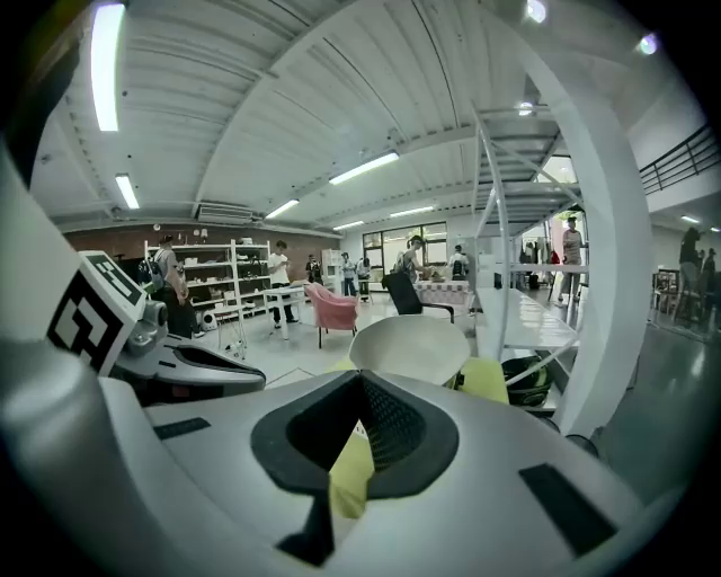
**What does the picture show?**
A fisheye view past a grey gripper shows a large, bright room with a white bowl-like object up close, and people, shelves, tables and chairs further back.

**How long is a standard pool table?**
Standard pool tables are commonly about 2.1 to 2.7 metres (7 to 9 feet) long.

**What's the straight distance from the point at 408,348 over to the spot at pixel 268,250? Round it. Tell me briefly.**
The distance is about 4.9 meters.

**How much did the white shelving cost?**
I can't tell the price of the shelving from a photo.

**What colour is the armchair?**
Pink.

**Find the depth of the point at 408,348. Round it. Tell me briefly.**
The depth is 0.5 meters.

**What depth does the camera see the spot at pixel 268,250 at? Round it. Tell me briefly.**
I'd say 4.4 meters.

